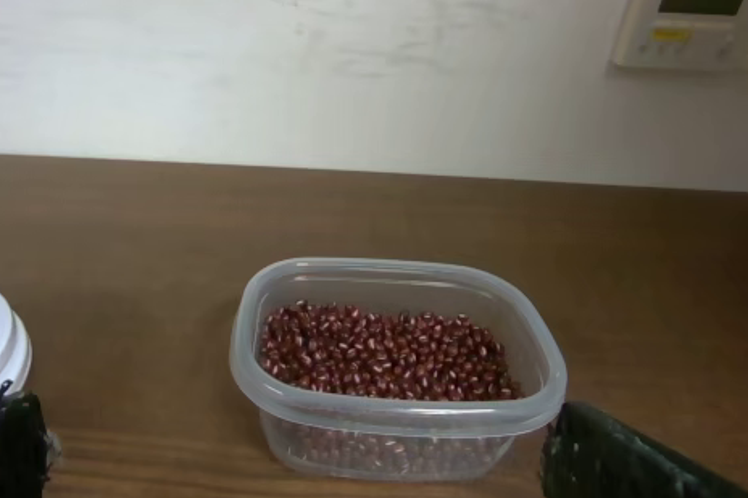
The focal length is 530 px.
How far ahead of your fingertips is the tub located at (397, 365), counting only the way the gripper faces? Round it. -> Approximately 16 centimetres.
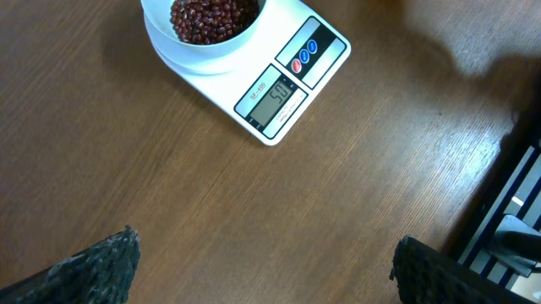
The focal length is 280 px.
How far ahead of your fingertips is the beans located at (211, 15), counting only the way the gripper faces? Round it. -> Approximately 24 centimetres.
